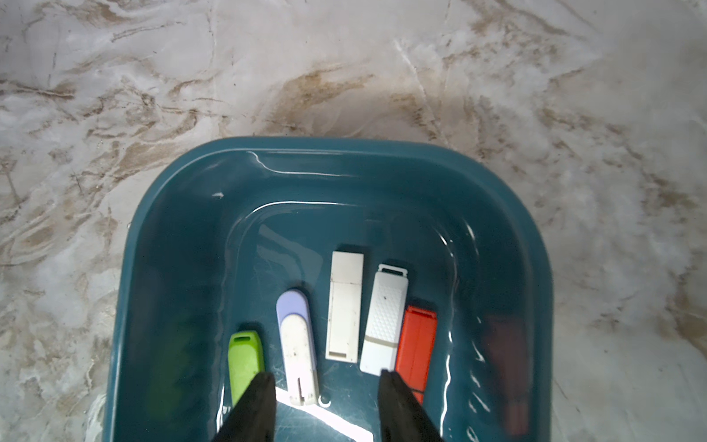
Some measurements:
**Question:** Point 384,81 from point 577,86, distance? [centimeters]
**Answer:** 10.4 centimeters

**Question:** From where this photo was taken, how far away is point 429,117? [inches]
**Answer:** 7.0 inches

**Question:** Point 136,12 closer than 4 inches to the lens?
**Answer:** no

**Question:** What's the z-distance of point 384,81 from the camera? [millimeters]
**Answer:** 180 millimeters

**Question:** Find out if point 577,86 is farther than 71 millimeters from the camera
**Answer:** yes

